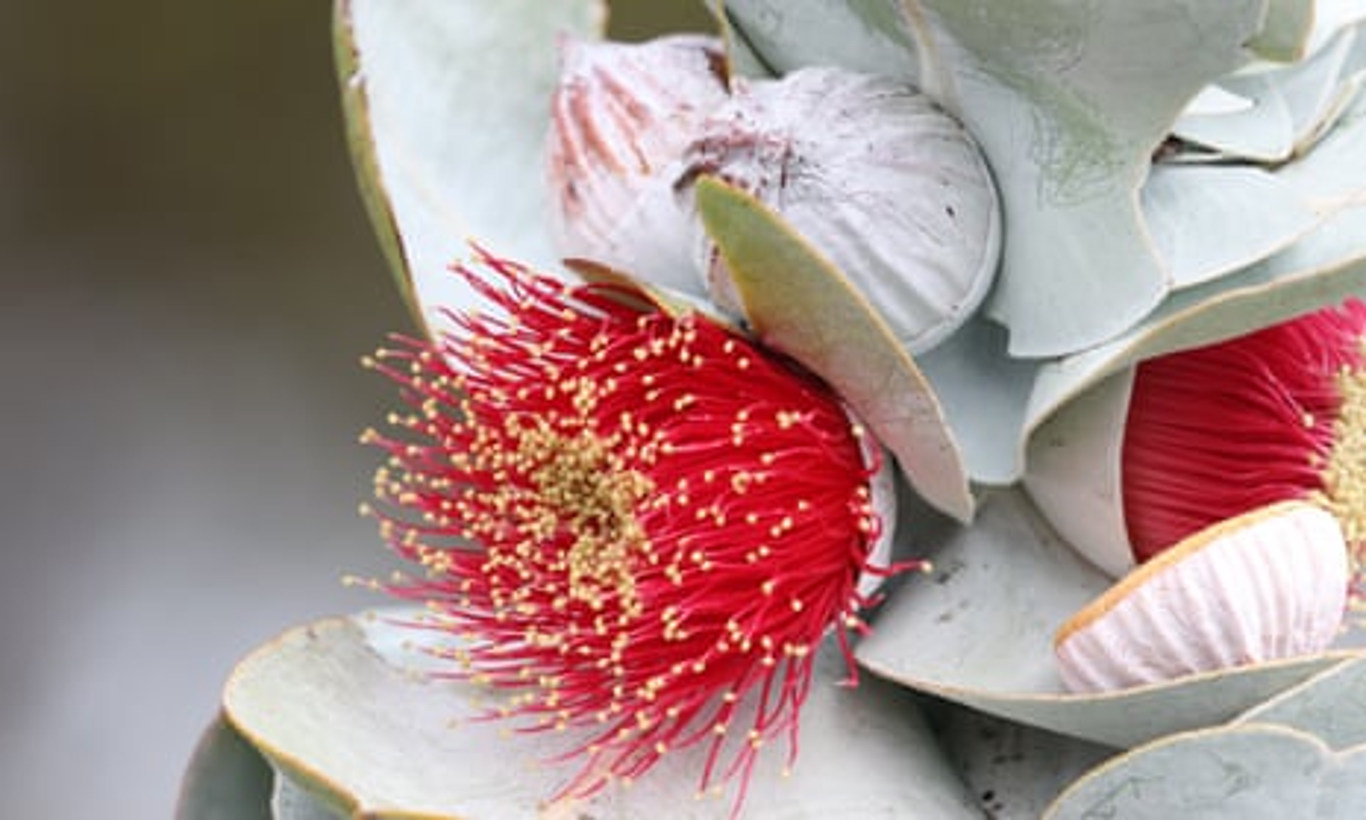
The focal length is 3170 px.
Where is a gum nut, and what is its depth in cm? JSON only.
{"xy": [862, 192], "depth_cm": 41.9}
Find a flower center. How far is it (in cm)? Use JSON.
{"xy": [588, 512], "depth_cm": 44.8}
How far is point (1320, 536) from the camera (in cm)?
41.4
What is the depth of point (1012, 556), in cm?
44.5
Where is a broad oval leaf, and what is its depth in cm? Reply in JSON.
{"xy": [1017, 633], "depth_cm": 43.7}
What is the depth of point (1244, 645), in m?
0.412
